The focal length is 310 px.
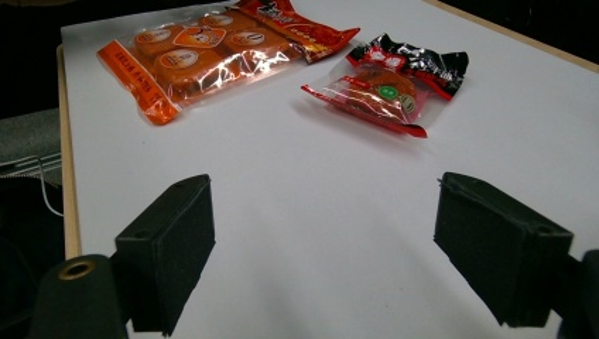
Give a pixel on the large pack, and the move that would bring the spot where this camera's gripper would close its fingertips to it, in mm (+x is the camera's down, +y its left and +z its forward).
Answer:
(204,55), offset (-124, 104, 196)

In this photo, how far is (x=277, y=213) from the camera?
20.5 cm

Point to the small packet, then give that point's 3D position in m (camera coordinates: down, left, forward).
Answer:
(389, 84), at (-0.078, -0.082, 0.275)

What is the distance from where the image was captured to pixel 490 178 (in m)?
0.227

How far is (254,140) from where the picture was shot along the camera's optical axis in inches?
10.02

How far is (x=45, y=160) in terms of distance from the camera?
44.14 inches

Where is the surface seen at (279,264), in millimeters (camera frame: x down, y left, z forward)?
(55, 11, 181)

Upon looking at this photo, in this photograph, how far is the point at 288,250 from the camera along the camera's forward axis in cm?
18.7

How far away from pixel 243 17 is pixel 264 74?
120 millimetres

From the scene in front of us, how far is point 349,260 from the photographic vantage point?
0.183m

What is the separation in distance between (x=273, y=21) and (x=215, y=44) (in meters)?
0.107

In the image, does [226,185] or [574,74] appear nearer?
[226,185]

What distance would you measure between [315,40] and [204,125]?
0.594ft

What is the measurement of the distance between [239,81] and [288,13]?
0.181 m

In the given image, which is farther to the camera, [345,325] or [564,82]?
[564,82]

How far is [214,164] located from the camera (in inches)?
9.28

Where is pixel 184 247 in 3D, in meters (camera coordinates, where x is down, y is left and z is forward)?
(0.019, 0.028, 0.076)

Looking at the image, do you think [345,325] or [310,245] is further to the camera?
[310,245]

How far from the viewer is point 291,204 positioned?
0.692ft
